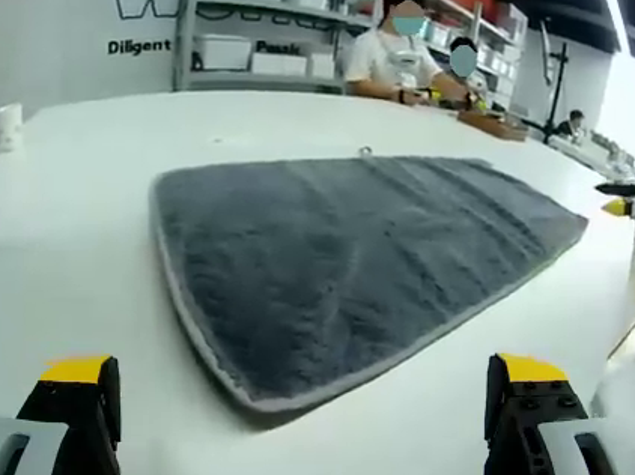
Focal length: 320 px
How far is pixel [48, 93] to the white table at [38, 266] in centimeters? Tell me briefly.
Answer: roughly 258.3 cm
Which object, the dark grey towel at [361, 259] or pixel [130, 457], has more distance to the camera? Answer in a sentence.
Answer: The dark grey towel at [361, 259] is the more distant one.
So which is further, pixel [391, 406] or the white table at [38, 266]? Answer in a sentence.
Answer: My answer is the white table at [38, 266].
At what distance from the camera does pixel [398, 251] appear in centimeters? Answer in a sentence.
Answer: The camera is 29.9 cm from pixel [398, 251].
